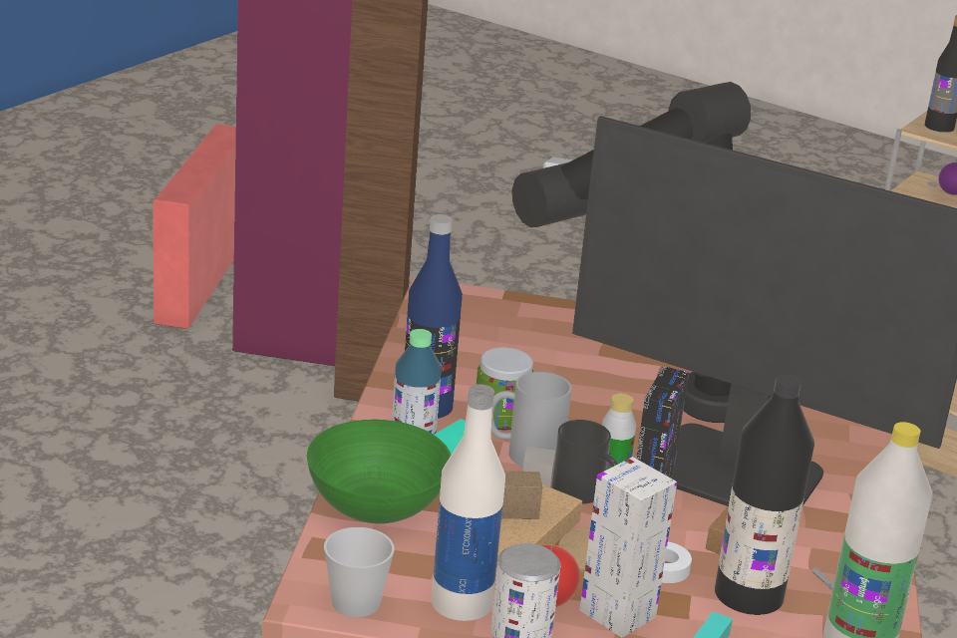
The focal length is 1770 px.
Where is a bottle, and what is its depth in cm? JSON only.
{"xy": [881, 542], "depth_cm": 203.8}
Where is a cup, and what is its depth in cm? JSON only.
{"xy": [358, 569], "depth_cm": 208.4}
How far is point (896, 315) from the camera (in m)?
2.272
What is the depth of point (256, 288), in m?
3.900
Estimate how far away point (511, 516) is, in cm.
228.1
